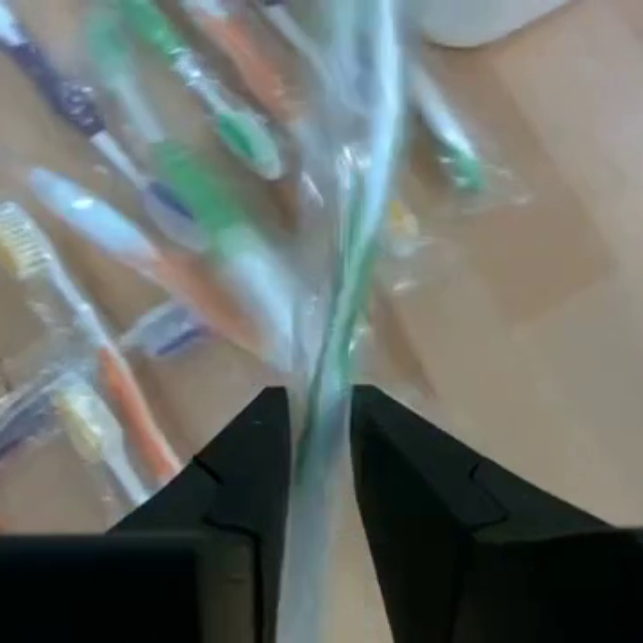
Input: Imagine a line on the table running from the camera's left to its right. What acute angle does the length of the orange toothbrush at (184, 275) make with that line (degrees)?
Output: 34
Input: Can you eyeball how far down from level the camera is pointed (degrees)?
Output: 82
